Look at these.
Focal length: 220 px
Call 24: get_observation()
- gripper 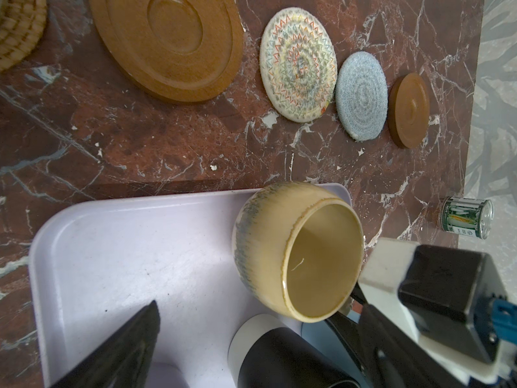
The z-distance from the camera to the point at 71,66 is 0.14 m.
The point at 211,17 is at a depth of 0.18 m.
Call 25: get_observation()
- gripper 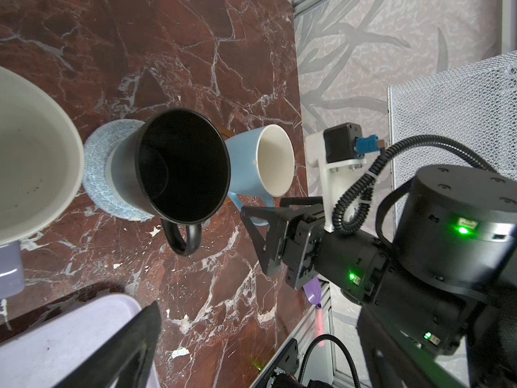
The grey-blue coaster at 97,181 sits 0.21 m from the camera.
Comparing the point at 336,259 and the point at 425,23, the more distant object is the point at 425,23.
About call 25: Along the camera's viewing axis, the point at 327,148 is 0.20 m out.
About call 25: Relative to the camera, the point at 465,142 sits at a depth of 0.42 m.
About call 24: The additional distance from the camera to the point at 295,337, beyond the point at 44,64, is 0.07 m.
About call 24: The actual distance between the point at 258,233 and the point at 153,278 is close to 0.10 m.
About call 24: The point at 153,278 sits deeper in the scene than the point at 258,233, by 0.03 m.
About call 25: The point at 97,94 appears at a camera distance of 0.22 m.
